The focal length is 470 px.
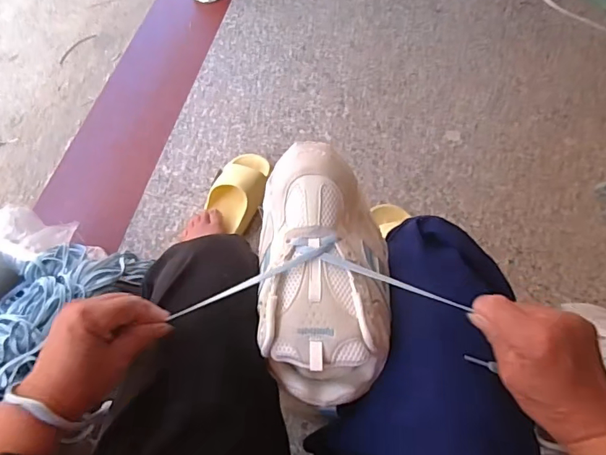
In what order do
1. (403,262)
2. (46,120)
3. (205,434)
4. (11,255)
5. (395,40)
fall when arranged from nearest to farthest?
(205,434) < (403,262) < (11,255) < (46,120) < (395,40)

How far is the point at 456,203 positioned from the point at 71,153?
84.7cm

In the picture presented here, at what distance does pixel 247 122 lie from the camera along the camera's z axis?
106.1 cm

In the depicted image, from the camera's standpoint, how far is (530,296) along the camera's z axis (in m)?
0.93

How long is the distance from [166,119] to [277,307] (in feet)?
2.49

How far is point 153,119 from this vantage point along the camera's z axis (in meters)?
1.04

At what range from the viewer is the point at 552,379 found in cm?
36.2

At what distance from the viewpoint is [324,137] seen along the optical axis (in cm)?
106.3

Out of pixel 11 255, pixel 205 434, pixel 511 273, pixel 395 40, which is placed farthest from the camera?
pixel 395 40

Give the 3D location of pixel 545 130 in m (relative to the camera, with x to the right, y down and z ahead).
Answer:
(0.540, -0.226, 1.105)

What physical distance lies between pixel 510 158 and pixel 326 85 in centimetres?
44.1

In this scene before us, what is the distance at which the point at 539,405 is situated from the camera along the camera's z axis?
371 millimetres

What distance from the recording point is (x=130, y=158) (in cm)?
100.0

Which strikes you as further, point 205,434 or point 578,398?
point 205,434

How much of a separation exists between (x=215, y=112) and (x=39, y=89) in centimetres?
47.6

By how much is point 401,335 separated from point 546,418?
117mm

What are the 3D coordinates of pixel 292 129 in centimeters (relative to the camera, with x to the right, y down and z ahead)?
(-2.9, -22.8, 106.1)

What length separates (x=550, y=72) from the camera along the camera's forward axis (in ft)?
3.87

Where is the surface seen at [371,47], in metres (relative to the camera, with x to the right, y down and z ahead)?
(0.173, -0.465, 1.178)

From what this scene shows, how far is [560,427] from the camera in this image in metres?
0.36

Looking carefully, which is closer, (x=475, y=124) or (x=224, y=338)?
(x=224, y=338)

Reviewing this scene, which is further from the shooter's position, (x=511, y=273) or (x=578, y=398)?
(x=511, y=273)

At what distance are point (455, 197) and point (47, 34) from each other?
116.1cm
